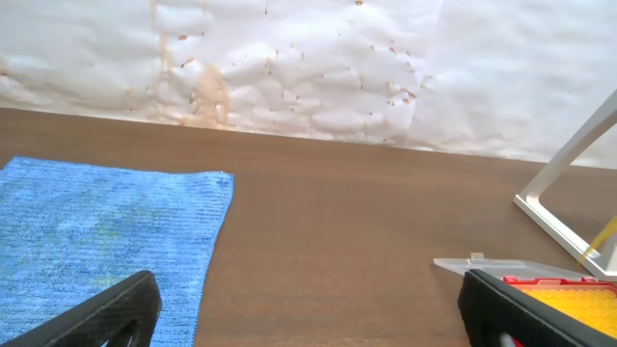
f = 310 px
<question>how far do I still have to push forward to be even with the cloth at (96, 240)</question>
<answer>Looks like 16.9 cm.</answer>
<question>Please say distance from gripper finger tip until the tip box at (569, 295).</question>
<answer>roughly 29.3 cm</answer>
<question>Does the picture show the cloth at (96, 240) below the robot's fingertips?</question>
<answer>No.</answer>
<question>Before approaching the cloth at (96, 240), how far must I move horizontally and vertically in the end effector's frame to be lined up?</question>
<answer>Move 22.2 cm to the left and 12.8 cm down.</answer>
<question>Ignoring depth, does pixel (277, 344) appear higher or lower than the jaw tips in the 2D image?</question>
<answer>Pixel (277, 344) is lower in the 2D image.</answer>
